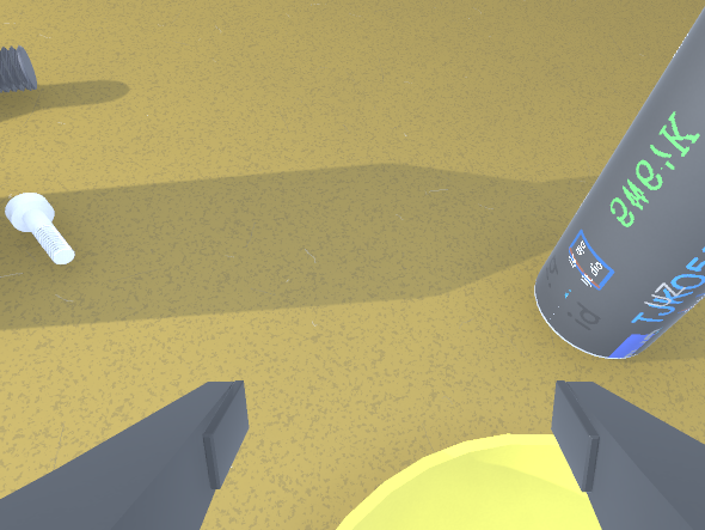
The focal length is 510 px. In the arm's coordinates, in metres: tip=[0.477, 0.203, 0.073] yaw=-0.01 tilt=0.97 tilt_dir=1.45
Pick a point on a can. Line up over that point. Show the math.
Can: pixel (669, 195)
Where the gripper would land if lowered vertically: (372, 469)
Error right in the image: about 0.073 m
Error up in the image: about 0.056 m
Image right, in the arm's axes = (cos(yaw), sin(yaw)) = (cos(-0.01), sin(-0.01)) = (1.000, -0.010)
Image up, in the arm's axes = (-sin(yaw), cos(yaw)) = (0.010, 1.000)
Move = error right * image right + error up * image up = 0.073 * (1.000, -0.010) + 0.056 * (0.010, 1.000) = (0.074, 0.055) m
Target = tip + move = (0.477, 0.203) + (0.074, 0.055) = (0.551, 0.258) m
Length of the move = sqrt(0.074^2 + 0.055^2) = 0.092 m
Already lined up (within 0.02 m)? 0.092 >= 0.02, so no
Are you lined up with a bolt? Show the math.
Bolt: pixel (37, 220)
Where the gripper would land if lowered vertically: (372, 469)
Error right in the image: about -0.134 m
Error up in the image: about 0.084 m
Image right, in the arm's axes = (cos(yaw), sin(yaw)) = (cos(-0.01), sin(-0.01)) = (1.000, -0.010)
Image up, in the arm's axes = (-sin(yaw), cos(yaw)) = (0.010, 1.000)
Move = error right * image right + error up * image up = -0.134 * (1.000, -0.010) + 0.084 * (0.010, 1.000) = (-0.133, 0.085) m
Target = tip + move = (0.477, 0.203) + (-0.133, 0.085) = (0.344, 0.288) m
Length of the move = sqrt((-0.133)^2 + 0.085^2) = 0.158 m
Lined up (within 0.02 m)? 0.158 >= 0.02, so no
